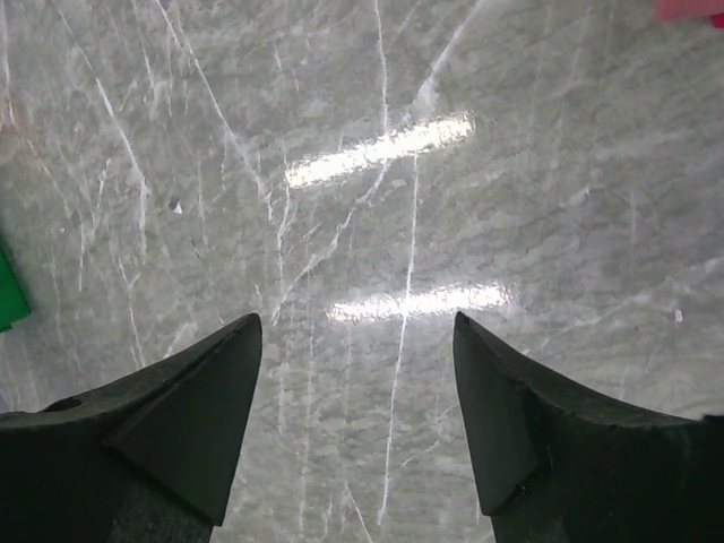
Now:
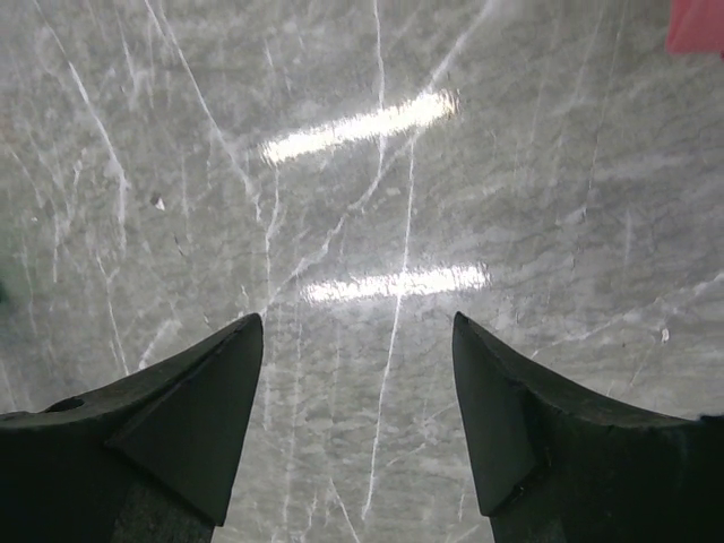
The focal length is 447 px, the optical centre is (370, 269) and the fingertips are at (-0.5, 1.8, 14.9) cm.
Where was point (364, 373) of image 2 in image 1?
[376, 369]
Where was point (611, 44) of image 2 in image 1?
[604, 25]
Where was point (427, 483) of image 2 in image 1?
[442, 483]
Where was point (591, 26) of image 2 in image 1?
[583, 9]
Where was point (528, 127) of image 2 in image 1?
[527, 111]
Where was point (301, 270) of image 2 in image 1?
[312, 267]
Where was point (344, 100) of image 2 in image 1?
[349, 96]
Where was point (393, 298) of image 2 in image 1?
[401, 290]
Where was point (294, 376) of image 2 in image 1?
[307, 375]
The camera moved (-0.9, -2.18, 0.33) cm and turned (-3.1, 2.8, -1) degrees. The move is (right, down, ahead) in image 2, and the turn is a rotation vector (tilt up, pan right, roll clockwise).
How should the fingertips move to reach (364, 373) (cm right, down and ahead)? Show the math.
Match in image 1: (376, 369)
Lens distortion: small
With the camera's turn undone = (376, 369) rotated by (3.1, -2.8, 1) degrees = (353, 344)
Shift in y = 344 − 373 = -29 px
Pixels from centre = 344 − 269 = 75 px
Depth = (focal length × move down − pixels from centre × move ahead) / shift = (447 × (-2.18) − 75 × 0.33) / (-29) = (-974.46 − 24.75) / (-29) = -999.21 / (-29) = 34.5 cm
Right of the camera = (x − centre x) × depth / focal length = (364 − 370) × 34.5 / 447 = -0.5 cm
Down from the camera = (y − centre y) × depth / focal length = (373 − 269) × 34.5 / 447 = 8.0 cm
Offset = (right, down, depth) − fingertips = (-0.5, 8.0, 34.5) − (-0.5, 1.8, 14.9) = (0.0, 6.2, 19.6) cm
If I closed now, would that point be between the fingertips? no
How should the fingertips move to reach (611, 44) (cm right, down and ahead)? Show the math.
Match in image 1: (604, 25)
Lens distortion: small
With the camera's turn undone = (604, 25) rotated by (3.1, -2.8, 1) degrees = (588, 3)
Shift in y = 3 − 44 = -41 px
Pixels from centre = 3 − 269 = -266 px
Depth = (focal length × move down − pixels from centre × move ahead) / shift = (447 × (-2.18) − (-266) × 0.33) / (-41) = (-974.46 − (-87.78)) / (-41) = -886.68 / (-41) = 21.6 cm
Right of the camera ≈ 11.8 cm
Down from the camera ≈ -11.0 cm
Offset = (right, down, depth) − fingertips = (11.8, -11.0, 21.6) − (-0.5, 1.8, 14.9) = (12.3, -12.8, 6.7) cm
If I closed now, would that point be between the fingertips? no
